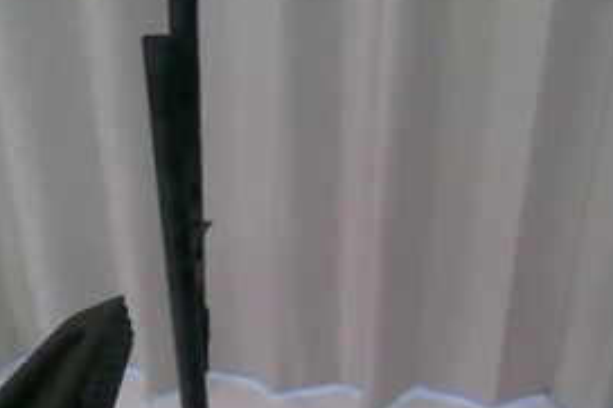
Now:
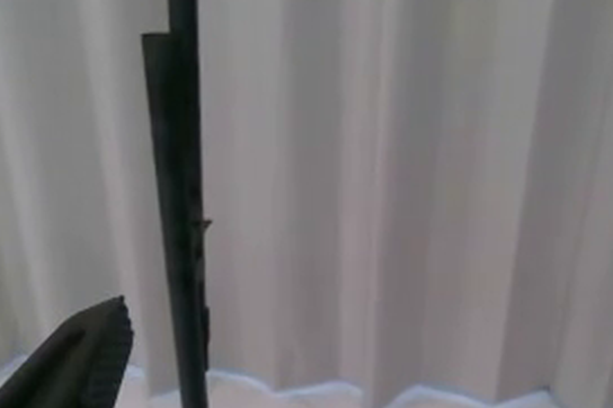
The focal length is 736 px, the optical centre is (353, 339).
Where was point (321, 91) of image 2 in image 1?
[321, 93]
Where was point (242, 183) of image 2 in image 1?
[242, 185]
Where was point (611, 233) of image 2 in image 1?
[611, 234]
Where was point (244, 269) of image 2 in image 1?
[244, 270]
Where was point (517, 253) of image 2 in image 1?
[516, 255]
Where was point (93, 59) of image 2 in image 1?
[93, 61]
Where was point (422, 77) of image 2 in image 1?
[422, 79]
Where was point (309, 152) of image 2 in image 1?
[309, 153]
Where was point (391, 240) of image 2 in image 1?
[390, 241]
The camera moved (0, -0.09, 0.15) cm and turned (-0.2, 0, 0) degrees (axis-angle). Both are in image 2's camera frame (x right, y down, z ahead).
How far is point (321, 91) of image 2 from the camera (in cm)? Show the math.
Same point in image 1: (321, 93)
Lens distortion: small
Corrected for the turn = (321, 93) rotated by (0.2, 0, 0) degrees = (321, 90)
Parallax in y = 90 - 91 = -1 px, too small to triangulate
Estimated depth ≈ 117.2 cm
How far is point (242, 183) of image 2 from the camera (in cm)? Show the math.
Same point in image 1: (242, 185)
Lens distortion: small
Corrected for the turn = (242, 185) rotated by (0.2, 0, 0) degrees = (242, 182)
Parallax in y = 182 - 183 = -1 px, too small to triangulate
Estimated depth ≈ 126.6 cm
